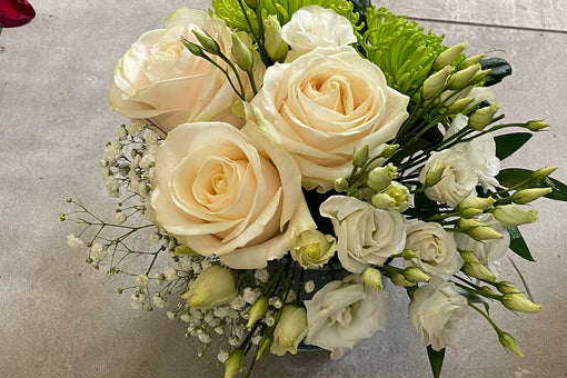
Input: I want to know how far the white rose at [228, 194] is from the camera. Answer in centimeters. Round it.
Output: 57
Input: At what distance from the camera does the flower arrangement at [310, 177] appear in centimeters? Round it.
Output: 60
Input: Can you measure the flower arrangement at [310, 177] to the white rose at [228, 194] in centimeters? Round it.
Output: 5
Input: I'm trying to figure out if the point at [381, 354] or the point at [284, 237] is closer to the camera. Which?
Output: point at [284, 237]
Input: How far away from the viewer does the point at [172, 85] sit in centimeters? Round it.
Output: 61
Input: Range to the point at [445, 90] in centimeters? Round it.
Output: 61
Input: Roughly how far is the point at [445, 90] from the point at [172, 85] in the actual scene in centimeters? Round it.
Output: 15
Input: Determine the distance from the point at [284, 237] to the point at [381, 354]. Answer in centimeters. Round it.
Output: 30
